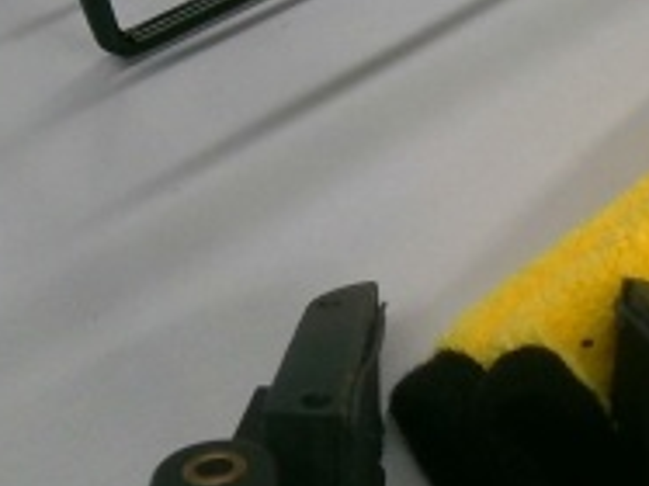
In camera coordinates, the spot at pixel (546,161) has a depth of 5 inches.
The spot at pixel (432,334) is at a depth of 5 inches.
Seen from the camera, of the spot at pixel (255,303) and the spot at pixel (303,421) the further one is the spot at pixel (255,303).
